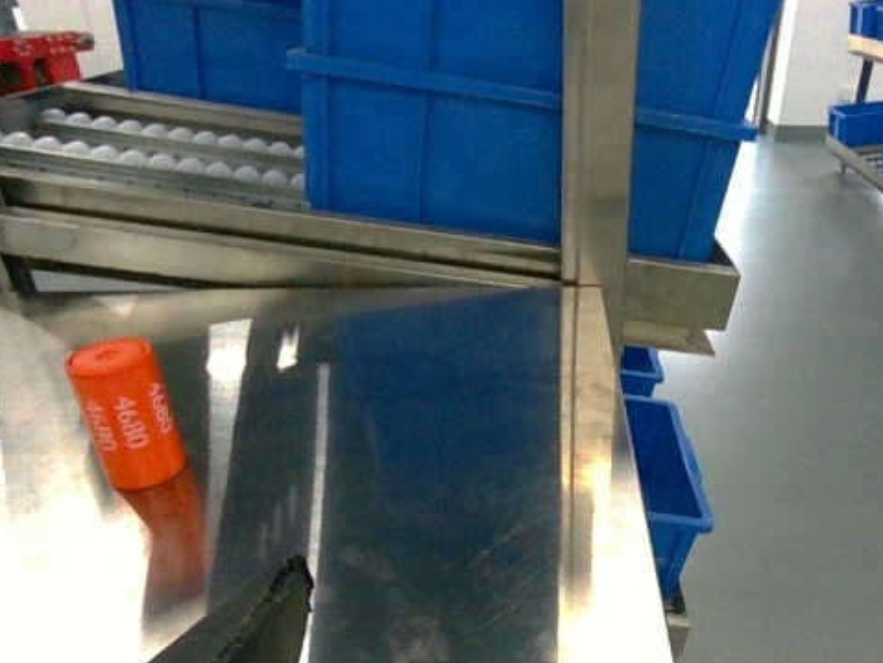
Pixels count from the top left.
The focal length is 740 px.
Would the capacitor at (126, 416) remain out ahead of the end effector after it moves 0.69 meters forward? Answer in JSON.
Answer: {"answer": false}
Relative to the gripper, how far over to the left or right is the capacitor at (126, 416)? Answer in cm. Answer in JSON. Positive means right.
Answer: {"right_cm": -25.0}
